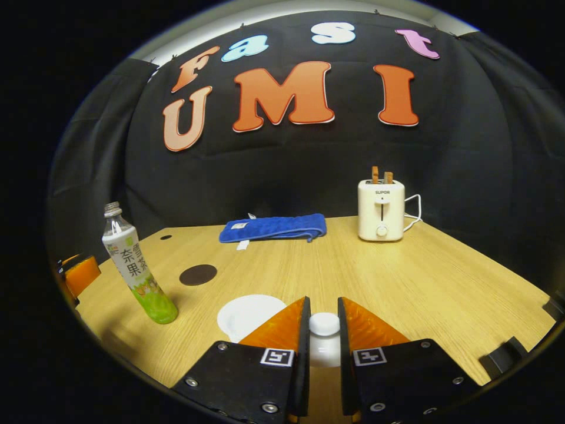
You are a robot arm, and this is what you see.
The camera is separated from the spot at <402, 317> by 0.185 m.
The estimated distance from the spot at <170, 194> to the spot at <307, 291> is 0.869 m.
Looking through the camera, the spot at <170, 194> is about 0.849 m away.
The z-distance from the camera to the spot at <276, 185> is 0.760 m.
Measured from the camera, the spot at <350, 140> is 0.643 m away.
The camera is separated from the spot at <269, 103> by 0.640 m.
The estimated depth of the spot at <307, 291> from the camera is 0.306 m.
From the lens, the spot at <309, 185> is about 0.738 m away.
